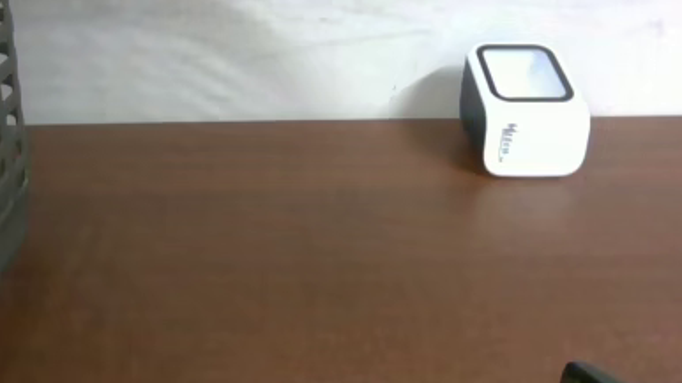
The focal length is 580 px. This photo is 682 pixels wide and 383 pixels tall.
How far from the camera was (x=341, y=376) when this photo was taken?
320mm

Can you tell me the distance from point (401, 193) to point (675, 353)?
0.741ft

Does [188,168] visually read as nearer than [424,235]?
No

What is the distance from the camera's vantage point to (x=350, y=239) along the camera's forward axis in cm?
43.6

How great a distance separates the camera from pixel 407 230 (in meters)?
0.453

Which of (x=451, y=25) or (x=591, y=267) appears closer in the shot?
(x=591, y=267)

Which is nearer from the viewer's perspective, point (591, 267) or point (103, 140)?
point (591, 267)

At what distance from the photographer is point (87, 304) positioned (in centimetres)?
35.3

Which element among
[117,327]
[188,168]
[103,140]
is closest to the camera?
[117,327]

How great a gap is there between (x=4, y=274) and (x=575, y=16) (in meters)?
0.580

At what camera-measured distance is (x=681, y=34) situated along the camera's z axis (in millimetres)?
639

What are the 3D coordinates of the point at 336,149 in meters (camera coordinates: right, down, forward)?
(-0.006, -0.042, 0.569)

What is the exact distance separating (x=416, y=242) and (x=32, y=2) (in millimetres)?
441

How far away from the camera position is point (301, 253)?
0.418 m

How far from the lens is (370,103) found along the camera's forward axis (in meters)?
0.637

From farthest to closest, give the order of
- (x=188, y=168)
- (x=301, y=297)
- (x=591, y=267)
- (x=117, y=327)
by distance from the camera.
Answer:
(x=188, y=168)
(x=591, y=267)
(x=301, y=297)
(x=117, y=327)

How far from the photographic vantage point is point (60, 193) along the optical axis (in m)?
0.469

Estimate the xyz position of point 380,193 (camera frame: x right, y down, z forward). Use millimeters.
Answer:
(33, 2, 500)

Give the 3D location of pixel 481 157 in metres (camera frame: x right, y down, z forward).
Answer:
(0.124, -0.030, 0.532)

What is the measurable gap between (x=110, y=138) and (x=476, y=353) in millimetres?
415

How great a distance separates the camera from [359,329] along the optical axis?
1.158ft

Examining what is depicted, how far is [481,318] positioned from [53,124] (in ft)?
1.571

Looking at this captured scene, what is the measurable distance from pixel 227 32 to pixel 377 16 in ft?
0.506
